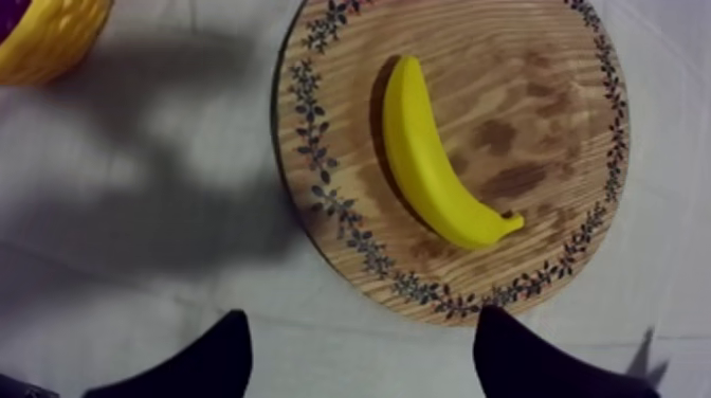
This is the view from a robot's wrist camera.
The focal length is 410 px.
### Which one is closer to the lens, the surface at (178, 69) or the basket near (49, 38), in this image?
basket near (49, 38)

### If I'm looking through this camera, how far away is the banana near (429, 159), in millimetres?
267

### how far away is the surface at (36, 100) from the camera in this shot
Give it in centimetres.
22.6

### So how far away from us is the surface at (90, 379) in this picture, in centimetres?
26.0

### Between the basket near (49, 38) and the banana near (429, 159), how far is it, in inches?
9.5

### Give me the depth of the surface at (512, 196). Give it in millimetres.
322

